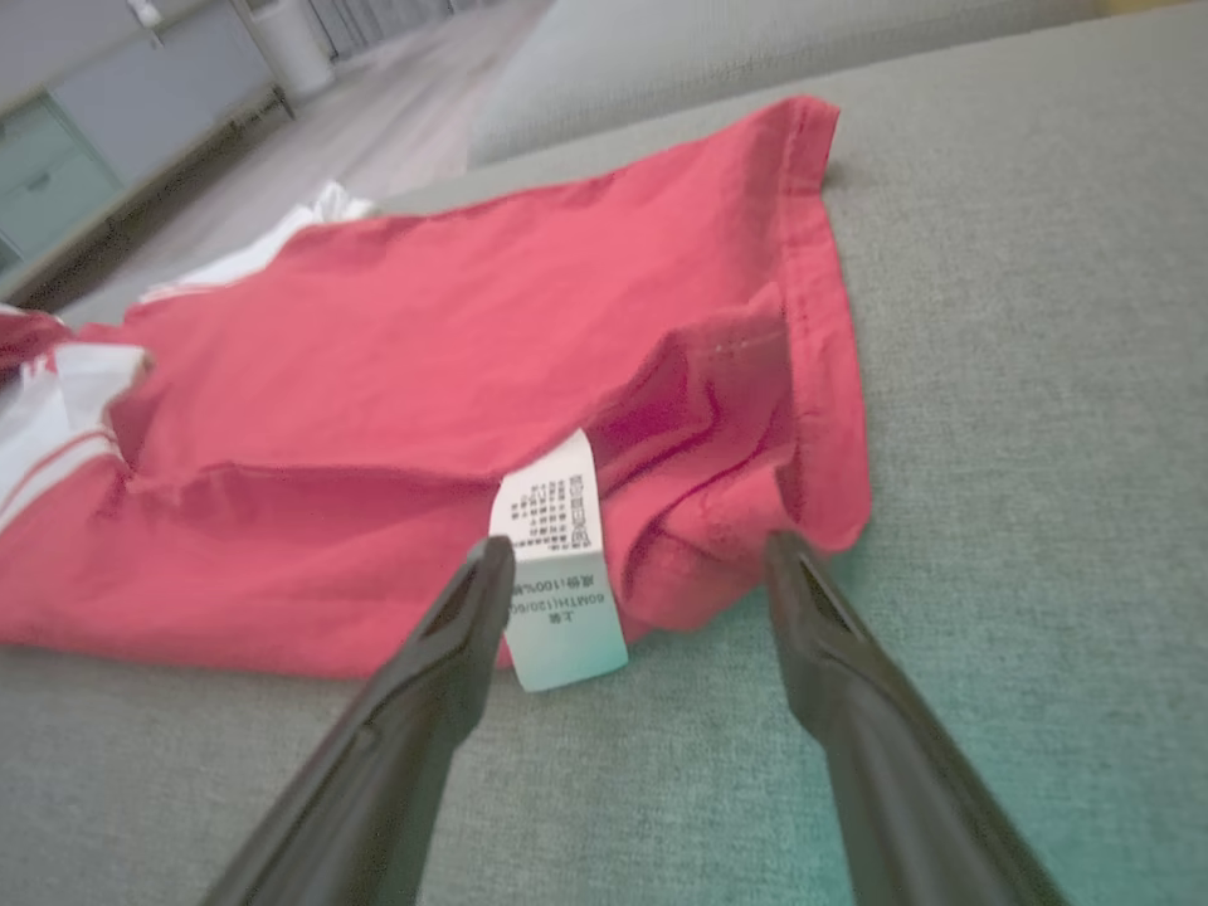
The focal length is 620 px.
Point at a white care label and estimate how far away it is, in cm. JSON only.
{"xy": [563, 631], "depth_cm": 13.6}
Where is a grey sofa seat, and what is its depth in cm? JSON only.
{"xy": [624, 61], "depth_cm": 54.0}
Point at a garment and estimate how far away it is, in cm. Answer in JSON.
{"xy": [613, 303], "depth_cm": 20.7}
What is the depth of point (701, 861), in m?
0.12
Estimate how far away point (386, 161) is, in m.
1.81
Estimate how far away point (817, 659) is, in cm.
8.1
